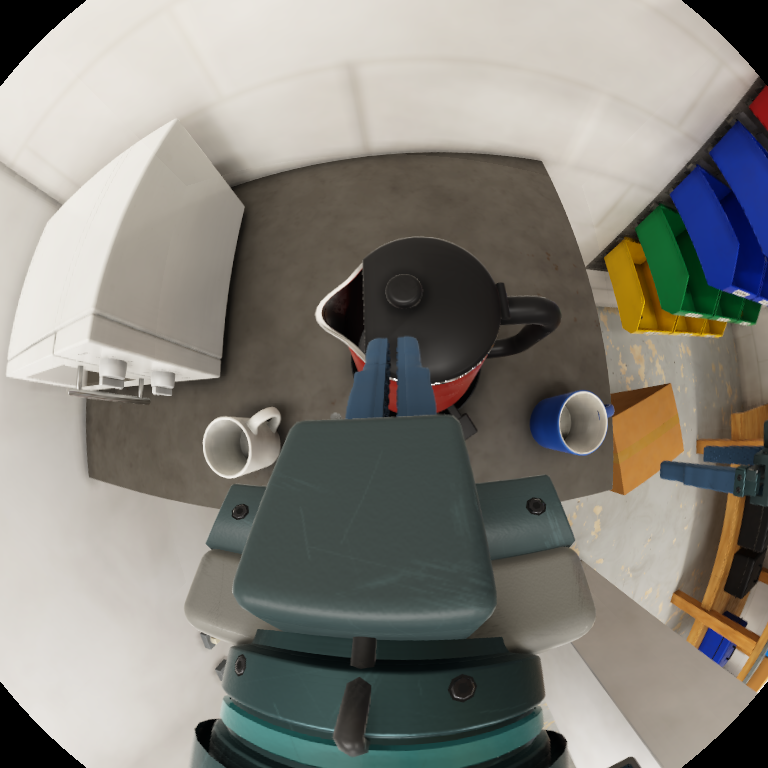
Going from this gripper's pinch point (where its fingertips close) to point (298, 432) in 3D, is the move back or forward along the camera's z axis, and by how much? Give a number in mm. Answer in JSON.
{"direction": "back", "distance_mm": 118}

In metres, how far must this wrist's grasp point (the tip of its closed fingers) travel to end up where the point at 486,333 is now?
0.07

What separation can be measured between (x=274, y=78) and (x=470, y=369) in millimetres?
545

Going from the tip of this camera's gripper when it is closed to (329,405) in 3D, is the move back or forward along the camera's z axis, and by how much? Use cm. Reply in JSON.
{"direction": "forward", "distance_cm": 25.3}

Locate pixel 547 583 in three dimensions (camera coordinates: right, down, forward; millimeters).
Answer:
(29, 36, 38)

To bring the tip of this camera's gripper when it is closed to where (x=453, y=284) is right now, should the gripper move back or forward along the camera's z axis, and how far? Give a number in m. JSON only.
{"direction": "forward", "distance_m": 0.029}

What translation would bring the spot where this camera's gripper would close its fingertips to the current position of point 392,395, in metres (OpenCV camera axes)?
(0.002, 0.030, 0.095)

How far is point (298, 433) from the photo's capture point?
0.05 metres

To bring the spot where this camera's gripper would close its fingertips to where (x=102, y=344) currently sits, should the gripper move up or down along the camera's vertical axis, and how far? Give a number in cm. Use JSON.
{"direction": "up", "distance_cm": 2.1}

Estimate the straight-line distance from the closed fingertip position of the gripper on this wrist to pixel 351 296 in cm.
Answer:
9.5

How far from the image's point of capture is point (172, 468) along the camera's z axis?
43.2cm

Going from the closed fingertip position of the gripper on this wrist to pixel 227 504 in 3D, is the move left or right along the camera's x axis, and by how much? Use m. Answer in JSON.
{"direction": "left", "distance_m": 0.044}

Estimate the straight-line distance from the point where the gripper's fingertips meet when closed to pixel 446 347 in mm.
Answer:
44

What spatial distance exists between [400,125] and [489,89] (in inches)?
7.25

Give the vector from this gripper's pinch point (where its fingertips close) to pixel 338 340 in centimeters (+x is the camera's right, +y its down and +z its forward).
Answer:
(-7.4, -4.6, 26.4)

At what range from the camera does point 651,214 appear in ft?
1.60

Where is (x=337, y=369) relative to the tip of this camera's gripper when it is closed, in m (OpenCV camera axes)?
(-0.074, -0.002, 0.259)

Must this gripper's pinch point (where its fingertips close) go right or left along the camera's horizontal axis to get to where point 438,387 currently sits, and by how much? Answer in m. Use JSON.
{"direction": "right", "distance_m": 0.035}

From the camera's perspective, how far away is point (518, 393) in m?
0.40

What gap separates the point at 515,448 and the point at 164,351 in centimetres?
49.7
